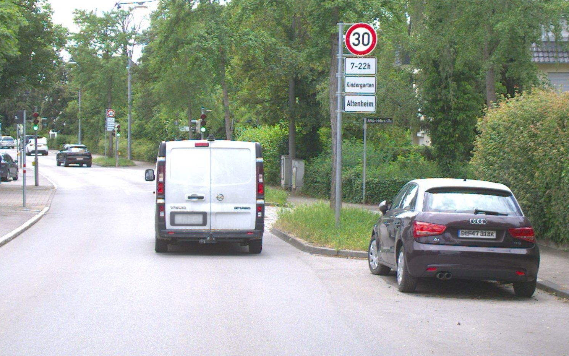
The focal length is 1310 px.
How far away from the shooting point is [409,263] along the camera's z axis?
16.5 metres

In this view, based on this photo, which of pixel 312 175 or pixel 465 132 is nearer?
pixel 465 132

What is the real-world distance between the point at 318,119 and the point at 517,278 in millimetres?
36786

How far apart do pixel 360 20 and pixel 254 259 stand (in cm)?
795

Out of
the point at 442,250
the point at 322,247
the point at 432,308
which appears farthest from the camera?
the point at 322,247

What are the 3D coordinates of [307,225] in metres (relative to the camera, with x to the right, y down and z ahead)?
(0.45, 0.94, 26.26)

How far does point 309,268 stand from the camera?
19343mm

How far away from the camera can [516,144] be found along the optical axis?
24.9m

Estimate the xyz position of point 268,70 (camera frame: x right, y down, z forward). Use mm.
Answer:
(-653, -4510, 55223)

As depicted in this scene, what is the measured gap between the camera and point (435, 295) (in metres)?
16.1

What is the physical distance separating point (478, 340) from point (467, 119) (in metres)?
32.3

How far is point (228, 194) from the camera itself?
2128 cm

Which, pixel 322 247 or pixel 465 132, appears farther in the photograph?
pixel 465 132

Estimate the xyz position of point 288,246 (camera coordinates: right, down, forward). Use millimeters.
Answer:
(69, 1275, 24563)

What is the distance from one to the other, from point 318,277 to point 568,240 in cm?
671

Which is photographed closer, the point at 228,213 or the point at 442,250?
the point at 442,250

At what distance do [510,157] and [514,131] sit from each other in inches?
29.3

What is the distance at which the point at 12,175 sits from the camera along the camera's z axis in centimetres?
6030

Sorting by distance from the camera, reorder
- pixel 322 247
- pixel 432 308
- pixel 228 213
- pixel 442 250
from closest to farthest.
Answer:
1. pixel 432 308
2. pixel 442 250
3. pixel 228 213
4. pixel 322 247

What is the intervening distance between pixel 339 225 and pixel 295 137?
33.4m

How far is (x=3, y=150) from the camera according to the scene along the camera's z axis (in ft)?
191

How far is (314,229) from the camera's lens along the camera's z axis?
25030 mm

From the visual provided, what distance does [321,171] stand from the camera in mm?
51323
